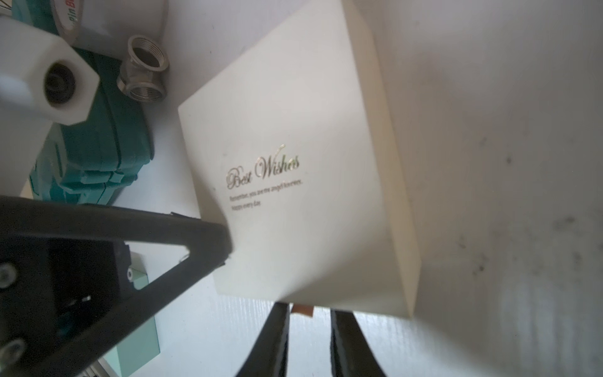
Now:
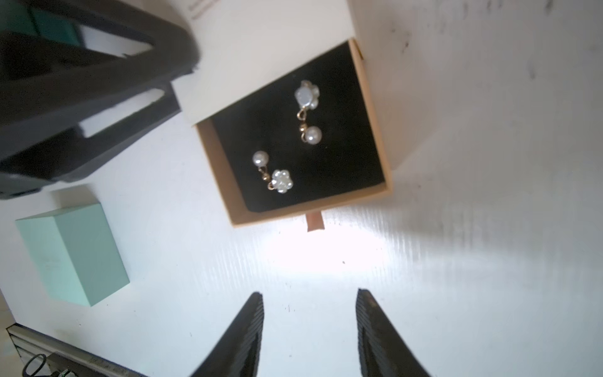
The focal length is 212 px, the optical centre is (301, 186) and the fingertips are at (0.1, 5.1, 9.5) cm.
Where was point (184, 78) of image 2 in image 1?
[218, 269]
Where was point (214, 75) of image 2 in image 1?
[244, 267]
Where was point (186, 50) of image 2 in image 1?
[221, 248]
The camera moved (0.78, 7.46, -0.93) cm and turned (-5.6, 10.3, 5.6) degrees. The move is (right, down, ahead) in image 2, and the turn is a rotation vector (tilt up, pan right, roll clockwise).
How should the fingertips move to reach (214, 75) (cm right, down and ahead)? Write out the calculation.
In image 1: (244, 267)
Lens distortion: small
Corrected for the turn = (244, 267) rotated by (5.6, -10.3, -5.6) degrees = (211, 255)
Disparity in y = 255 - 75 = 180 px
Pixels from centre = 255 - 186 = 69 px
Depth = (focal length * move down - pixels from centre * move ahead) / disparity = (212 * 7.46 - 69 * (-0.93)) / 180 = (1581.52 - (-64.17)) / 180 = 1645.69 / 180 = 9.1 cm
Right of the camera ≈ -3.8 cm
Down from the camera ≈ -4.5 cm
From the fingertips = (right, down, depth) - fingertips = (-3.8, -4.5, 9.1) - (0.1, 5.1, 9.5) = (-3.9, -9.6, -0.4) cm
Would closing now pinch that exact spot? no
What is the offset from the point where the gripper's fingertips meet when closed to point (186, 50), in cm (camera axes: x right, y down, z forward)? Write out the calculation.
In image 1: (221, 248)
Lens distortion: small
Corrected for the turn = (221, 248) rotated by (5.6, -10.3, -5.6) degrees = (183, 240)
Disparity in y = 240 - 50 = 190 px
Pixels from centre = 240 - 186 = 54 px
Depth = (focal length * move down - pixels from centre * move ahead) / disparity = (212 * 7.46 - 54 * (-0.93)) / 190 = (1581.52 - (-50.22)) / 190 = 1631.74 / 190 = 8.6 cm
Right of the camera ≈ -4.7 cm
Down from the camera ≈ -5.2 cm
From the fingertips = (right, down, depth) - fingertips = (-4.7, -5.2, 8.6) - (0.1, 5.1, 9.5) = (-4.8, -10.3, -0.9) cm
Would closing now pinch that exact spot? no
